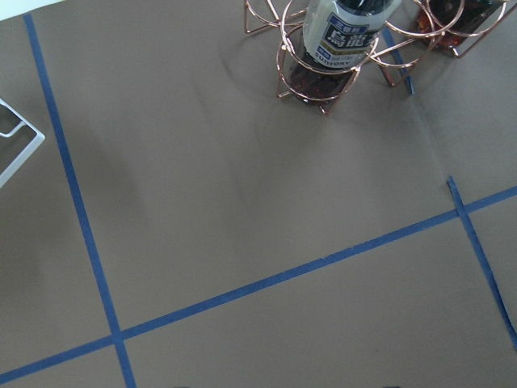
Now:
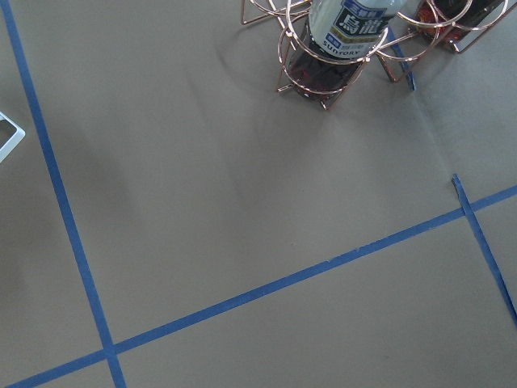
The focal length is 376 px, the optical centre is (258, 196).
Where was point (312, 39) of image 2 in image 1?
[306, 50]
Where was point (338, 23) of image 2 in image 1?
[327, 37]
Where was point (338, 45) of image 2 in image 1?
[328, 57]
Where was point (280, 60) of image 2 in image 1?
[278, 68]
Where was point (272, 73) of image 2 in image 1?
[273, 80]
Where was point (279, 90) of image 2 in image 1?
[280, 96]
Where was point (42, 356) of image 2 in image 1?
[57, 340]
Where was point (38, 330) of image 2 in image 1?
[54, 316]
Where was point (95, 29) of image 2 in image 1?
[108, 38]
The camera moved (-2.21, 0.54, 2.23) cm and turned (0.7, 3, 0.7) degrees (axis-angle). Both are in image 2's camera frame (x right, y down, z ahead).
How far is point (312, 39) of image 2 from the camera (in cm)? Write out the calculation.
Same point in image 1: (306, 50)
Lens distortion: small
Without the rotation = (306, 50) rotated by (-0.7, -3, -0.7) degrees = (284, 56)
Disparity in x = 284 - 312 = -28 px
Pixels from centre = 284 - 258 = 26 px
Depth = (focal length · move right - pixels from centre · move ahead) / disparity = (376 · (-2.21) - 26 · 2.23) / (-28) = (-830.96 - 57.98) / (-28) = -888.94 / (-28) = 31.7 cm
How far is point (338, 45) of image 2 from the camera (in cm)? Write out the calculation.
Same point in image 1: (328, 57)
Lens distortion: small
Without the rotation = (328, 57) rotated by (-0.7, -3, -0.7) degrees = (306, 63)
Disparity in x = 306 - 338 = -32 px
Pixels from centre = 306 - 258 = 48 px
Depth = (focal length · move right - pixels from centre · move ahead) / disparity = (376 · (-2.21) - 48 · 2.23) / (-32) = (-830.96 - 107.04) / (-32) = -938 / (-32) = 29.3 cm
